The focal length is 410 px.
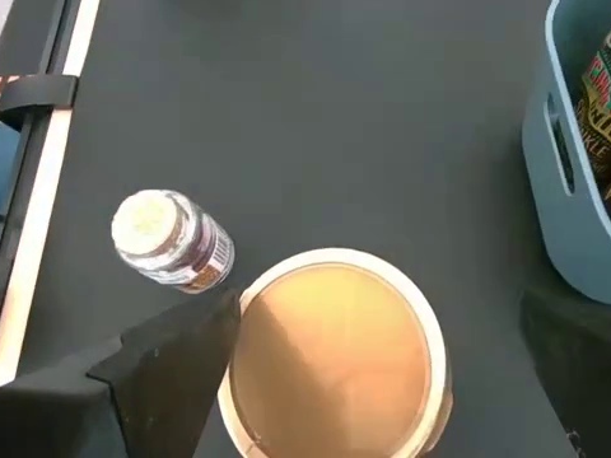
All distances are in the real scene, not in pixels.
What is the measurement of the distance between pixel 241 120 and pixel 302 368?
0.20 metres

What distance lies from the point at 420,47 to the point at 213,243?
0.597ft

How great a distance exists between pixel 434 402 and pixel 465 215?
15.1cm

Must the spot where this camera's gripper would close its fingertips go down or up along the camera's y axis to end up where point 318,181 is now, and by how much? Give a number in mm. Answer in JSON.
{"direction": "up", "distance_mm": 47}

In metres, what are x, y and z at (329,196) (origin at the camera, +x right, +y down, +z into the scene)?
(0.014, -0.019, 0.242)

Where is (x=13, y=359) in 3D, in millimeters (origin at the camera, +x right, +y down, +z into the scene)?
(-160, 72, 243)

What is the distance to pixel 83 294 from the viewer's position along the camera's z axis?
0.25m

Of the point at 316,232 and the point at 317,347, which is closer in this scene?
the point at 317,347

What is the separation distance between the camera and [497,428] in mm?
187

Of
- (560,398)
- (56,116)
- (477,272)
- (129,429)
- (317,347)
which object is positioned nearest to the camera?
(129,429)

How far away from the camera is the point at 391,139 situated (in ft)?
0.81

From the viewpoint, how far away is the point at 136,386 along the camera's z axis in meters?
0.06

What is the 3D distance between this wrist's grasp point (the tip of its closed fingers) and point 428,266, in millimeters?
120

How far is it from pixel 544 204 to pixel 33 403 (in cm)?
20.9

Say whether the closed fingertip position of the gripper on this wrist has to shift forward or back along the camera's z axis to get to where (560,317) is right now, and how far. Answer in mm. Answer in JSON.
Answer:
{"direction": "back", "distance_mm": 22}

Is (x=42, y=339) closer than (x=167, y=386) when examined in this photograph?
No

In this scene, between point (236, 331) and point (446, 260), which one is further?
point (446, 260)

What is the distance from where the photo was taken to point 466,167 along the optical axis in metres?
0.23

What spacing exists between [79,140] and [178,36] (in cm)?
9.9

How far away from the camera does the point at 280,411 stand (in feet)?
0.34

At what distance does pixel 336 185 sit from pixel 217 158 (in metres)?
0.08

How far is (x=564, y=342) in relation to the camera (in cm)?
8.5

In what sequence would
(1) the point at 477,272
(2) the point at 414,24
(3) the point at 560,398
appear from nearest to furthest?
(3) the point at 560,398 → (1) the point at 477,272 → (2) the point at 414,24

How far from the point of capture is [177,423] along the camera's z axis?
0.254 feet

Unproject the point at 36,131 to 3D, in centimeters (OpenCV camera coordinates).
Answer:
(-18.0, -6.6, 29.6)

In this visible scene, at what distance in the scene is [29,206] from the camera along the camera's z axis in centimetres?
27.7

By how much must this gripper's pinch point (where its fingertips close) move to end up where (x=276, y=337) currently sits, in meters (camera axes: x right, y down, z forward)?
(-0.028, 0.010, 0.003)
